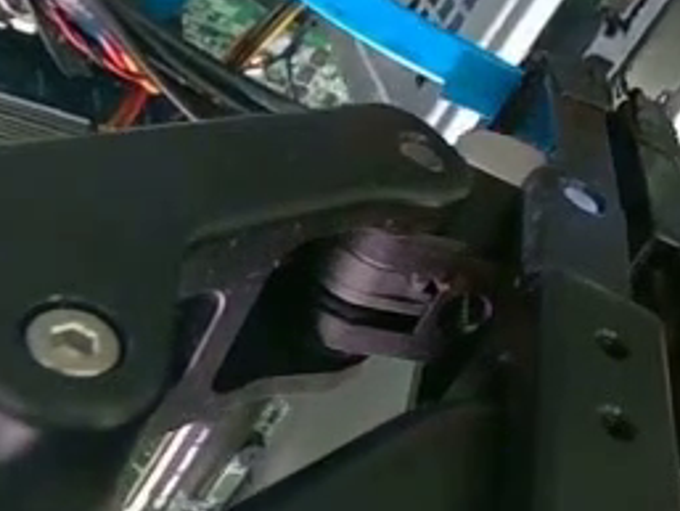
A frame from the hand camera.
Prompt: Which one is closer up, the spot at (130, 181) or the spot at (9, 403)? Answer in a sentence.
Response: The spot at (9, 403) is closer to the camera.

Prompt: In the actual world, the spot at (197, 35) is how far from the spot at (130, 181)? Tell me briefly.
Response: Somewhere around 8.1 inches.

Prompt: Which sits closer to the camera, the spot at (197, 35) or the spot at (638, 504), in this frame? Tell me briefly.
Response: Going with the spot at (638, 504).

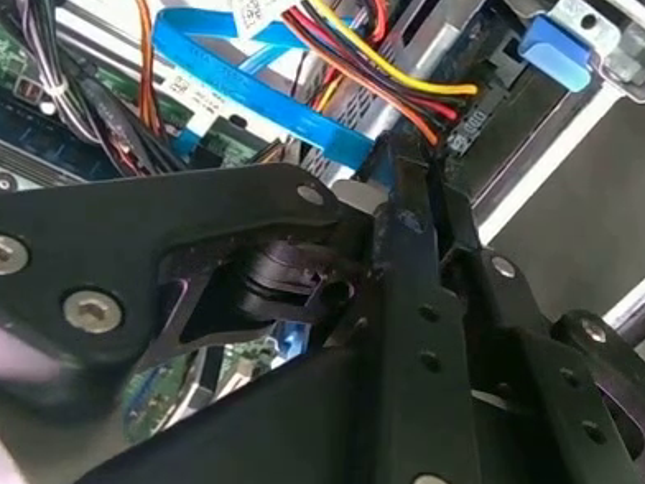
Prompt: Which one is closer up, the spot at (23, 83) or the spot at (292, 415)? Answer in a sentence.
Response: The spot at (292, 415) is closer to the camera.

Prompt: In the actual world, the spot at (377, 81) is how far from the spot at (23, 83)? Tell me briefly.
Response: Somewhere around 8.1 inches.

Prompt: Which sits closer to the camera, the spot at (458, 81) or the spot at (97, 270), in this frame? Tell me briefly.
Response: Going with the spot at (97, 270).

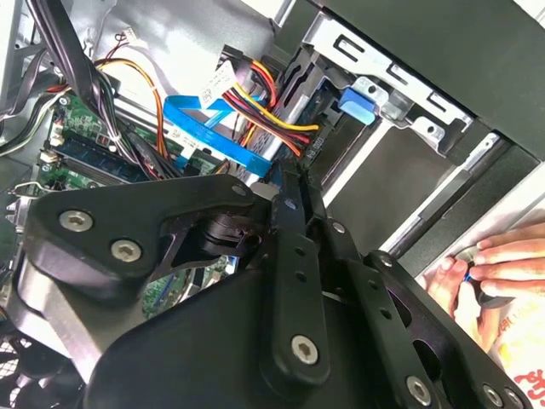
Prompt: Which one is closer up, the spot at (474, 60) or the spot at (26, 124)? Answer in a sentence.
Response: The spot at (474, 60) is closer to the camera.

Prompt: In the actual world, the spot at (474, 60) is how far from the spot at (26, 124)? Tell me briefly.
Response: Somewhere around 13.1 inches.

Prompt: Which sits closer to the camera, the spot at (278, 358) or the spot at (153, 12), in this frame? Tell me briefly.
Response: Going with the spot at (278, 358).

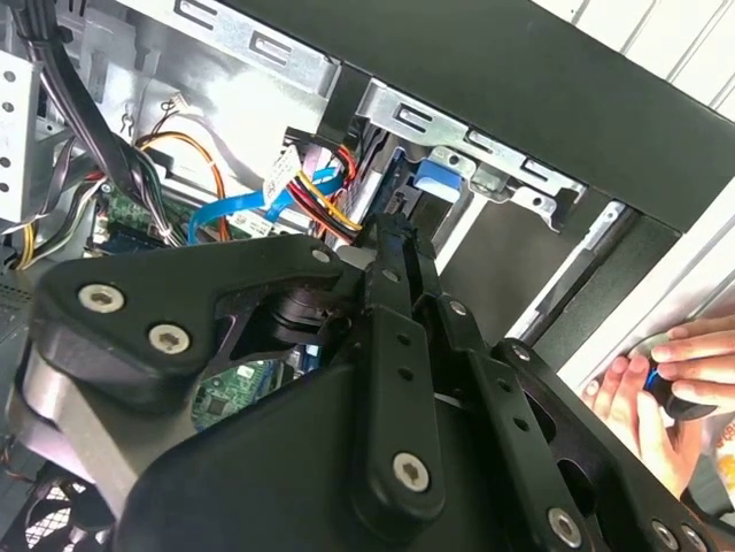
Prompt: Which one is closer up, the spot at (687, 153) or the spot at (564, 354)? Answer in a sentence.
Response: The spot at (687, 153) is closer to the camera.

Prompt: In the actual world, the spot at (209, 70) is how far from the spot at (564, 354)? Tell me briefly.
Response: Somewhere around 10.4 inches.

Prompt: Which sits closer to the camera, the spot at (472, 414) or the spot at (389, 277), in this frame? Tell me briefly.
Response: Going with the spot at (472, 414).

